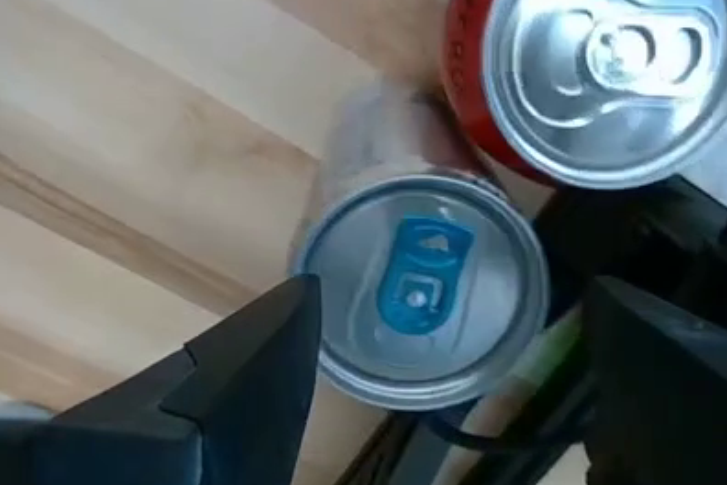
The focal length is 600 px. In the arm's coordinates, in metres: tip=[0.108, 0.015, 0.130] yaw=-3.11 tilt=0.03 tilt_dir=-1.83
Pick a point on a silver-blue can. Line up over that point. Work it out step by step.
Silver-blue can: pixel (421, 289)
Where the gripper would land: (450, 276)
Error right in the picture ~ -0.006 m
Error up in the picture ~ -0.003 m
Picture right, in the arm's axes = (cos(yaw), sin(yaw)) = (cos(-3.11), sin(-3.11)) = (-1.000, -0.032)
Picture up, in the arm's axes = (-sin(yaw), cos(yaw)) = (0.032, -1.000)
Move = error right * picture right + error up * picture up = -0.006 * (-1.000, -0.032) + (-0.003) * (0.032, -1.000) = (0.006, 0.003) m
Goal = tip + move = (0.108, 0.015) + (0.006, 0.003) = (0.114, 0.018) m
Distance to move = sqrt(0.006**2 + 0.003**2) = 0.007 m
Lined up already (within 0.02 m)? 0.007 < 0.02, so yes
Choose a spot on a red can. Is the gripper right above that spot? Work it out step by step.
Red can: pixel (608, 33)
Where the gripper would land: (450, 276)
Error right in the picture ~ 0.029 m
Error up in the picture ~ 0.046 m
Picture right, in the arm's axes = (cos(yaw), sin(yaw)) = (cos(-3.11), sin(-3.11)) = (-1.000, -0.032)
Picture up, in the arm's axes = (-sin(yaw), cos(yaw)) = (0.032, -1.000)
Move = error right * picture right + error up * picture up = 0.029 * (-1.000, -0.032) + 0.046 * (0.032, -1.000) = (-0.028, -0.047) m
Goal = tip + move = (0.108, 0.015) + (-0.028, -0.047) = (0.080, -0.032) m
Distance to move = sqrt((-0.028)**2 + (-0.047)**2) = 0.055 m
Lined up (within 0.02 m)? 0.055 >= 0.02, so no
